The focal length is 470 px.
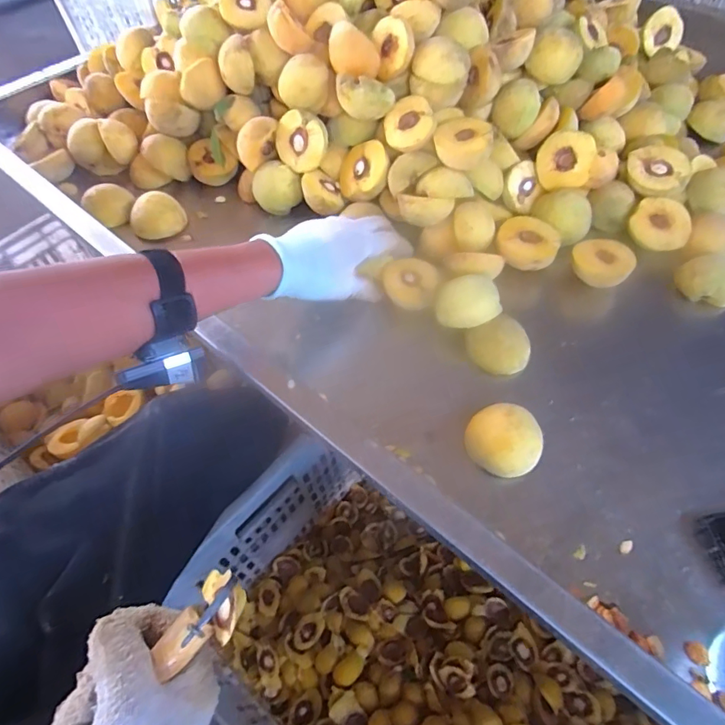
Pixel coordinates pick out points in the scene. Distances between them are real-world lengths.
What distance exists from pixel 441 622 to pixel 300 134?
639 mm

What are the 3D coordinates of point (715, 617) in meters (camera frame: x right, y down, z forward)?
(0.267, 0.193, 0.355)

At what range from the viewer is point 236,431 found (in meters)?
0.523

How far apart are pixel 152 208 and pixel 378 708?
2.163ft

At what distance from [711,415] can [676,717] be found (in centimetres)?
28.0

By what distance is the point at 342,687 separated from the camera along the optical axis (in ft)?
1.858

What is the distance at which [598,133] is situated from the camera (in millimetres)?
619

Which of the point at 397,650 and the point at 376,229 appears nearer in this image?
the point at 376,229

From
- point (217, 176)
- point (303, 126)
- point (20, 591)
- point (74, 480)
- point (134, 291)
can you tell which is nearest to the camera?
point (134, 291)

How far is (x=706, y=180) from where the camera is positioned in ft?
1.889

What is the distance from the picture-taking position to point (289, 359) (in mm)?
496

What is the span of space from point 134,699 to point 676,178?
2.358 feet

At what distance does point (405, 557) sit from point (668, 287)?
19.60 inches

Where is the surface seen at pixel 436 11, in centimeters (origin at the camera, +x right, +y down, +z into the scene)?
(8.9, -42.4, 56.2)

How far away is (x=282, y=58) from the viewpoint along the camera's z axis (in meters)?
0.577

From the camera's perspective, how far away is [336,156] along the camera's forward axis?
61.9 centimetres

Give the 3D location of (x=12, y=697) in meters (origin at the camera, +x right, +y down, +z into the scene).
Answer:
(-0.253, 0.243, 0.347)

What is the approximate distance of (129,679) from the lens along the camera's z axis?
0.283m

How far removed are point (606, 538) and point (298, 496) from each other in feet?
1.242

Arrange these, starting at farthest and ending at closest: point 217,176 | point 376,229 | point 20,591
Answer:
point 217,176 → point 376,229 → point 20,591

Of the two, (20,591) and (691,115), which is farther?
(691,115)

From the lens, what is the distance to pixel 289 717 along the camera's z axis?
21.98 inches

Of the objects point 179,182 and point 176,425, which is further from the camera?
point 179,182
